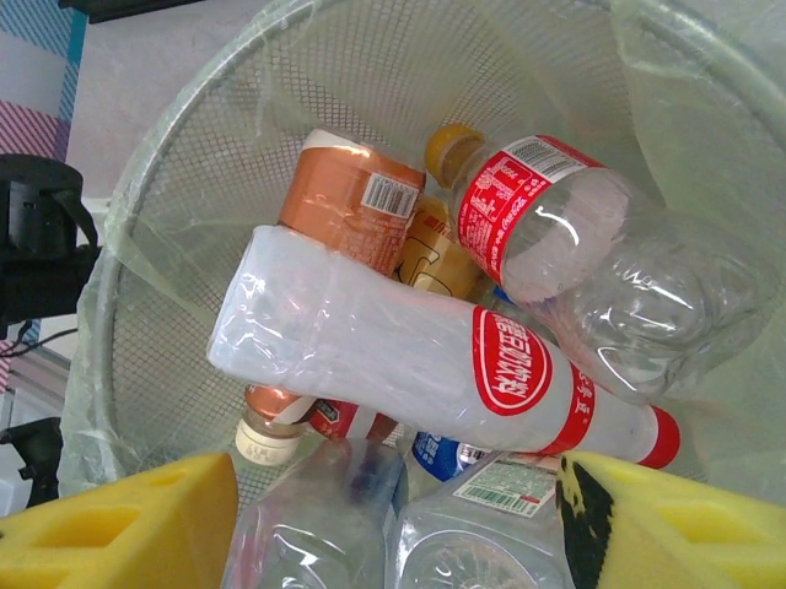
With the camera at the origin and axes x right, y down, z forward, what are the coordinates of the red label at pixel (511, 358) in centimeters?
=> (4.4, 2.2, 17.2)
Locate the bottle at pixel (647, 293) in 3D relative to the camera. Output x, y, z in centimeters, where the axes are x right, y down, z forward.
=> (8.7, -0.1, 16.0)
